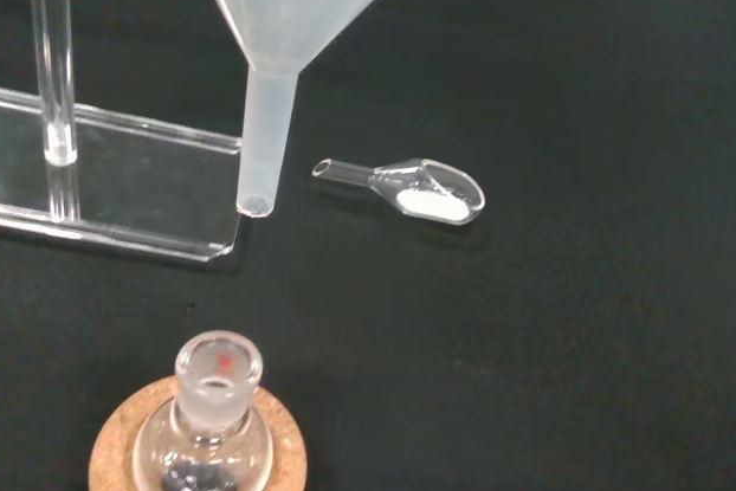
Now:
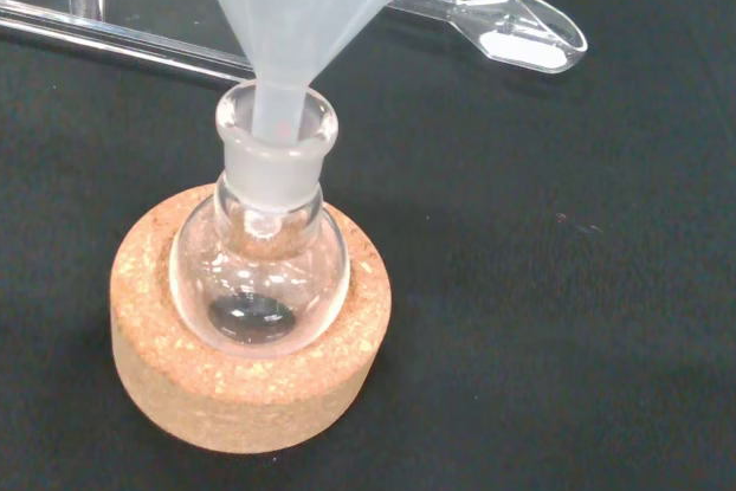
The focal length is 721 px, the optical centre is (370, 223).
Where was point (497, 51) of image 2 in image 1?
[412, 207]
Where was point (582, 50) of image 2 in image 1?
[479, 208]
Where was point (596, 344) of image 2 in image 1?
[480, 479]
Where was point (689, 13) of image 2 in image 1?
[580, 152]
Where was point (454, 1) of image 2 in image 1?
[373, 170]
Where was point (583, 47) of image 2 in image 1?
[481, 205]
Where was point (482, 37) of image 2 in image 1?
[398, 195]
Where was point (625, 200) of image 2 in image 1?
[512, 342]
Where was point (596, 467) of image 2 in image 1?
out of view
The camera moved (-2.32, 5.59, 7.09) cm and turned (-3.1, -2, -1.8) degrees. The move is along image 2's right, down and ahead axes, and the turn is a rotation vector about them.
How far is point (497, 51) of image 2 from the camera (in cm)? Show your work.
Match in image 1: (412, 207)
Lens distortion: small
With the camera's turn undone = (412, 207) rotated by (3.1, 2, 1.8) degrees = (439, 170)
Shift in y = 170 - 51 = 119 px
Pixels from centre = 170 - 223 = -53 px
Depth = (focal length × move down - pixels from centre × move ahead) / shift = (721 × 5.59 - (-53) × 7.09) / 119 = (4030.39 - (-375.77)) / 119 = 4406.16 / 119 = 37.0 cm
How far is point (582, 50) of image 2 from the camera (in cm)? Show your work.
Match in image 1: (479, 208)
Lens distortion: small
With the camera's turn undone = (479, 208) rotated by (3.1, 2, 1.8) degrees = (506, 173)
Shift in y = 173 - 50 = 123 px
Pixels from centre = 173 - 223 = -50 px
Depth = (focal length × move down - pixels from centre × move ahead) / shift = (721 × 5.59 - (-50) × 7.09) / 123 = (4030.39 - (-354.5)) / 123 = 4384.89 / 123 = 35.6 cm
